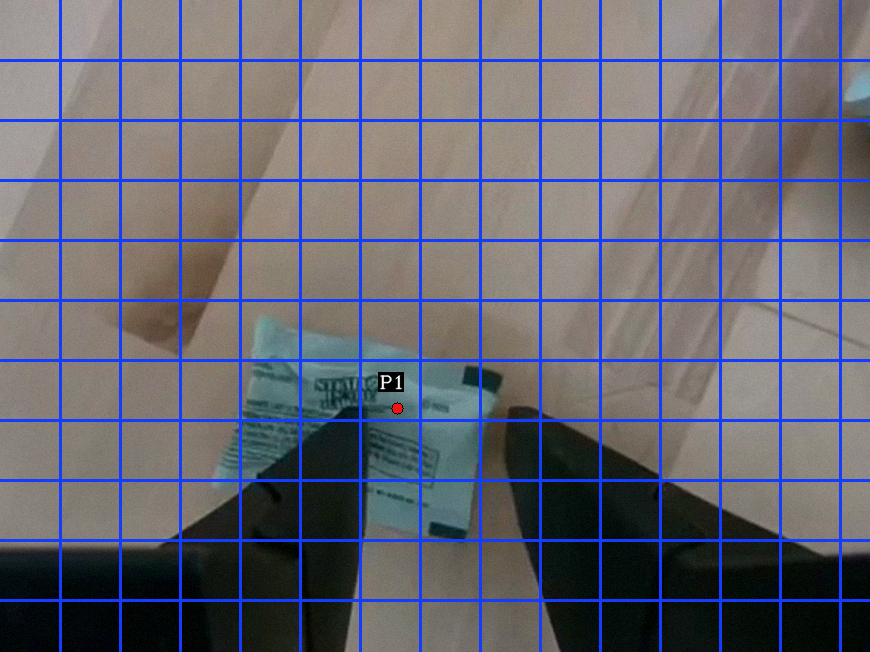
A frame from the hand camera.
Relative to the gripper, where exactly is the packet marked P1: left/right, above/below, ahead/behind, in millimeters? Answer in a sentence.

Travel 7 millimetres left, 5 millimetres up and 1 millimetre back.

